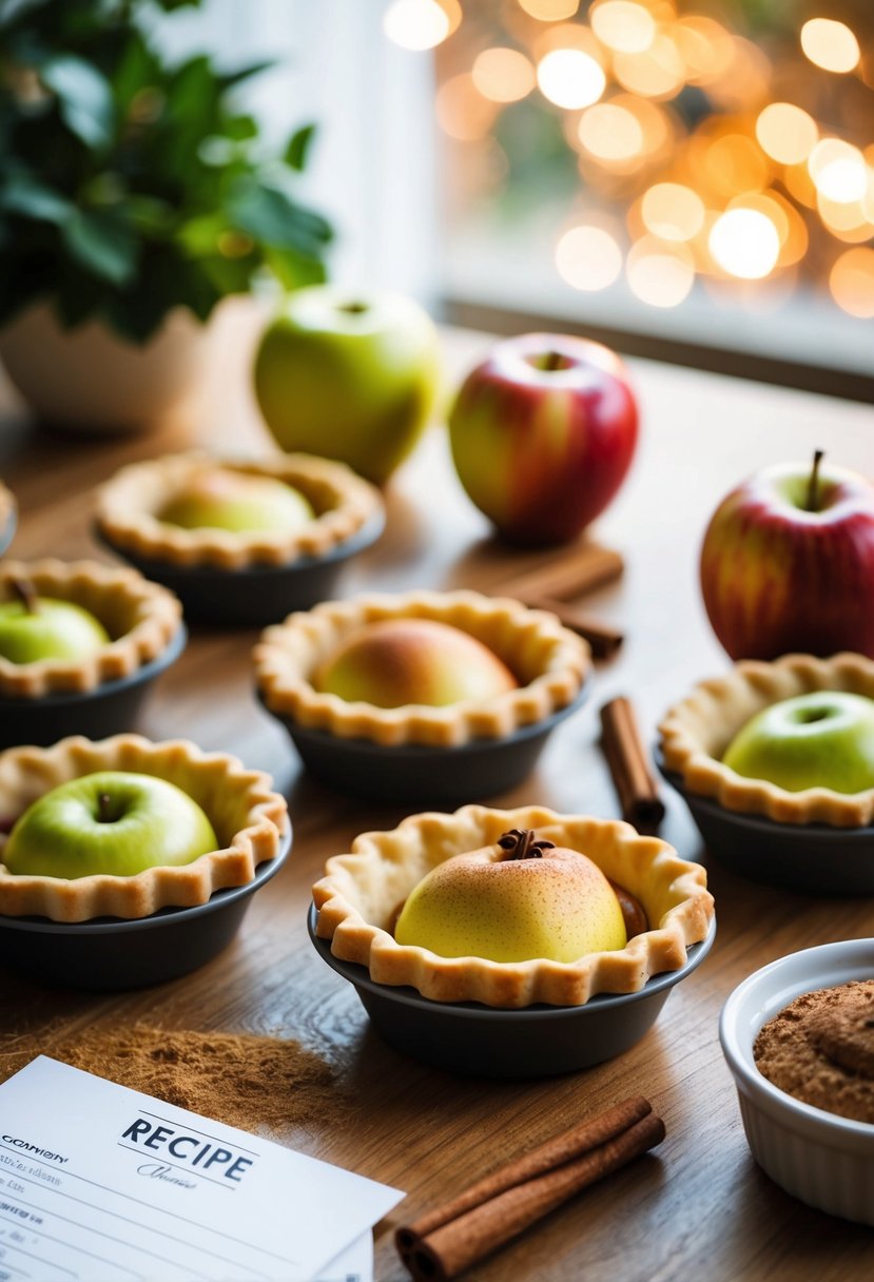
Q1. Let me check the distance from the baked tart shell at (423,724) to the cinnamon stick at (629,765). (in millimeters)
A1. 74 mm

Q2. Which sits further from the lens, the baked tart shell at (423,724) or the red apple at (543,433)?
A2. the red apple

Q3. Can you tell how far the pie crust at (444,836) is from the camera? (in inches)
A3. 29.5 in

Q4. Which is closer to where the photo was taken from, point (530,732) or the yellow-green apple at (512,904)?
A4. the yellow-green apple at (512,904)

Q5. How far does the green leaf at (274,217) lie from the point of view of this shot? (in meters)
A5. 1.111 m

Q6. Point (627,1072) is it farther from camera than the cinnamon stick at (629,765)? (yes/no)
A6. no

